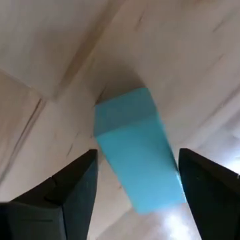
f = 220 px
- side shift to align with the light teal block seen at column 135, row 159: left 0.4 cm
